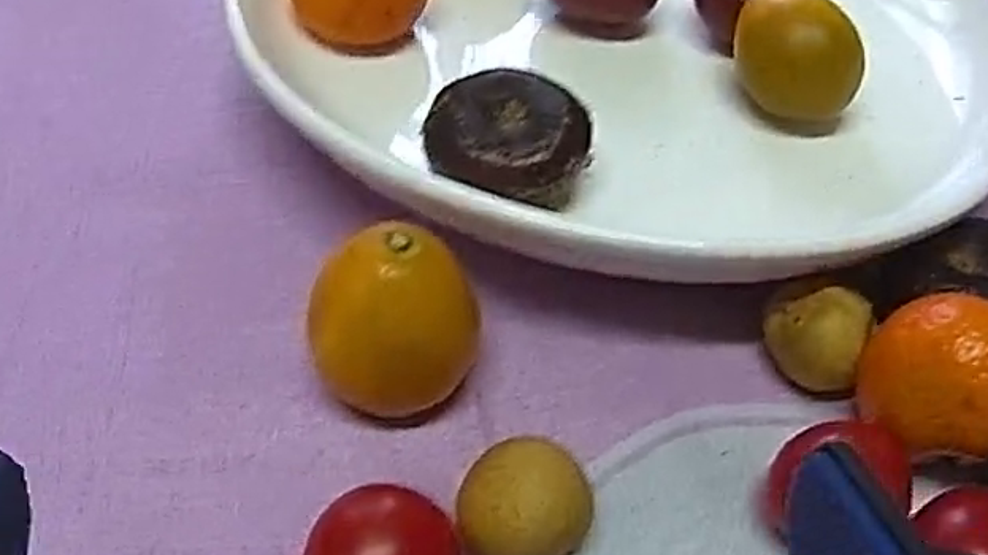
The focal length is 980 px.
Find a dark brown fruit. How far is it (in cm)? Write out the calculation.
Location: (503, 129)
Edge pixels: (432, 105), (588, 157)
Span in pixels = √((588 − 432)² + (157 − 105)²) = 164 px
Physical span ≈ 4.2 cm
Distance = focal length × physical span / span in pixels = 980 × 4.2 / 164 = 25.1 cm
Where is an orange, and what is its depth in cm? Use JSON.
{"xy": [953, 365], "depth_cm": 17.4}
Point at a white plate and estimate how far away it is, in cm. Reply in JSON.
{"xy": [689, 194], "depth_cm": 25.4}
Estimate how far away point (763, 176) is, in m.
0.26
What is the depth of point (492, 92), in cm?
25.1
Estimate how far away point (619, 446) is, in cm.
20.5
